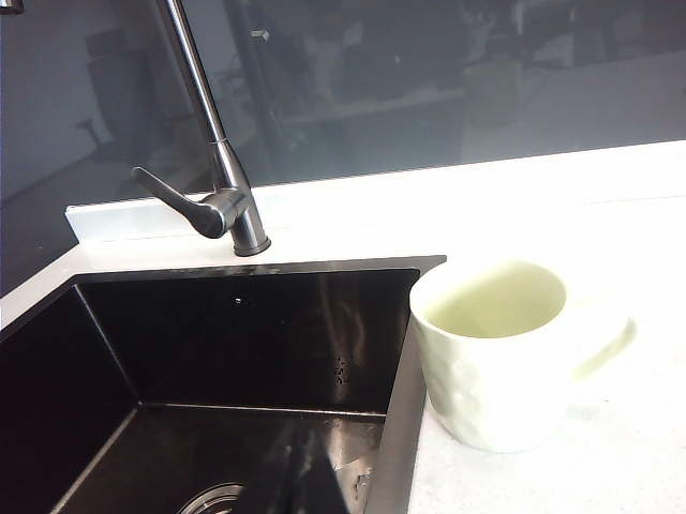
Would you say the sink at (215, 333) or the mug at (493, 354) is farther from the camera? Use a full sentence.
Seen from the camera, of the sink at (215, 333) and the mug at (493, 354) the further one is the sink.
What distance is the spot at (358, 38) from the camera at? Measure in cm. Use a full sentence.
Relative to the camera, the spot at (358, 38) sits at a depth of 54.2 cm.
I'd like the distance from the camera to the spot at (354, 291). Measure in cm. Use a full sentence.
Looking through the camera, the spot at (354, 291) is about 51.0 cm away.
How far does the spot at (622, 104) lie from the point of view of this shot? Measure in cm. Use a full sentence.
Looking through the camera, the spot at (622, 104) is about 51.7 cm away.
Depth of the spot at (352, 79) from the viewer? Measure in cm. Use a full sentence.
Looking through the camera, the spot at (352, 79) is about 56.6 cm away.
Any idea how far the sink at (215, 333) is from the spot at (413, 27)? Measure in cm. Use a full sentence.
In the real scene, the sink at (215, 333) and the spot at (413, 27) are separated by 41.4 cm, point to point.
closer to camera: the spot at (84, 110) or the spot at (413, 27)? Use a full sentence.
Of the spot at (84, 110) and the spot at (413, 27), nearest the camera position is the spot at (413, 27).
